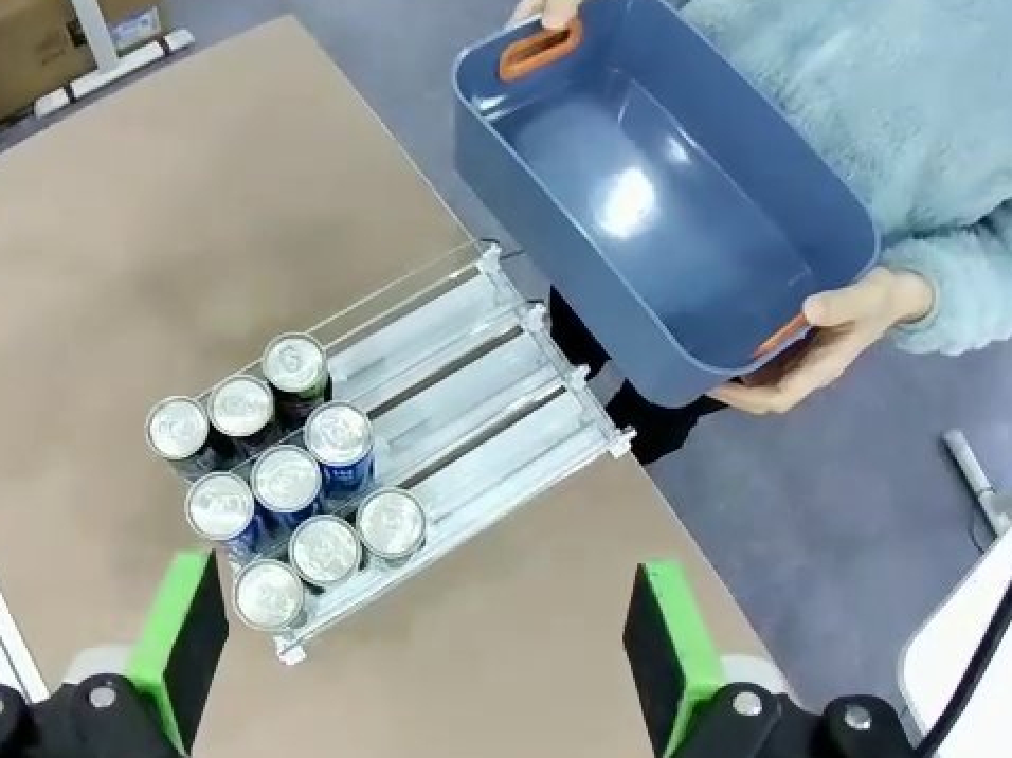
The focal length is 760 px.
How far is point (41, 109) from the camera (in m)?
1.874
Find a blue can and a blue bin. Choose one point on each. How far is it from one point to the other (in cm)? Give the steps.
Blue can: pixel (337, 432), depth ~ 57.3 cm
Blue bin: pixel (653, 183), depth ~ 56.1 cm
Difference in the image plane ~ 31.0 cm
Depth difference = 57.3 - 56.1 = 1.2 cm
Total distance = sqrt(difference in the image plane**2 + depth difference**2) = sqrt(31.0**2 + 1.2**2) = 31.0 cm
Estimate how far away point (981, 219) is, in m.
0.485
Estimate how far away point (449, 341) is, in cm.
75.0
